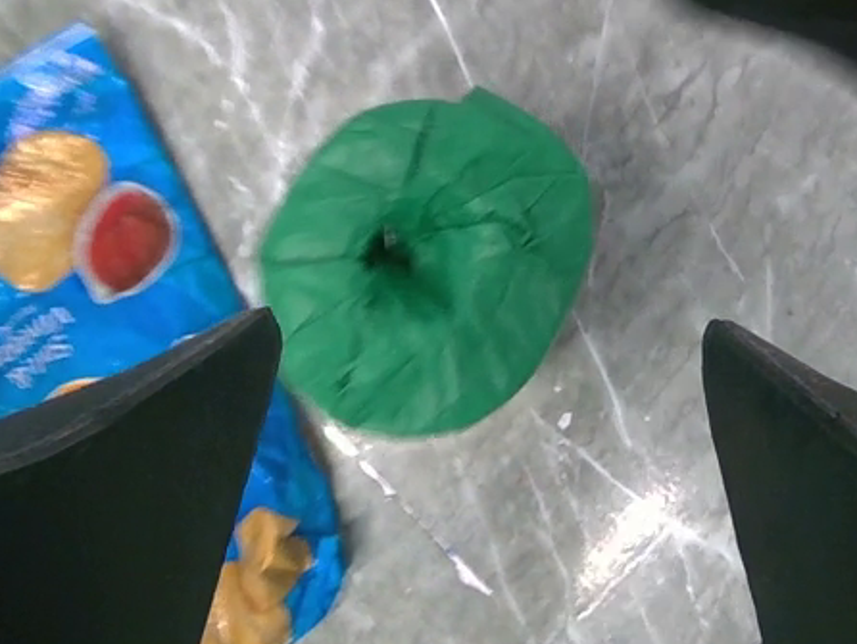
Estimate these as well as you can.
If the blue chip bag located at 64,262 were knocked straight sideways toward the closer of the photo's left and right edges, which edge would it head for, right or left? left
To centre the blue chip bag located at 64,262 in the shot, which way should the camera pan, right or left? left
